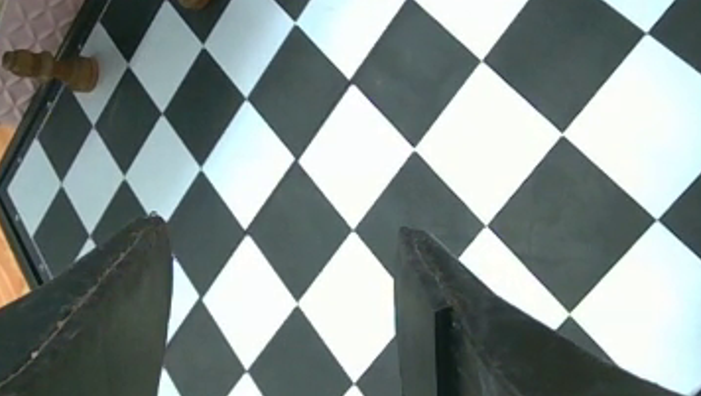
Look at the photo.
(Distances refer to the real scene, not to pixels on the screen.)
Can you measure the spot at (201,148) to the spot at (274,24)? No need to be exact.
0.06 metres
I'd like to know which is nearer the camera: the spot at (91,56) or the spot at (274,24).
the spot at (274,24)
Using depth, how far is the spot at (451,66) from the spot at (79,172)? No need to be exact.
0.20 metres
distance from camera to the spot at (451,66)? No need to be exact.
0.27 metres
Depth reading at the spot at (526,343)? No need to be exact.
0.09 metres
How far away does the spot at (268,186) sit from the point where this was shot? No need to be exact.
0.31 metres
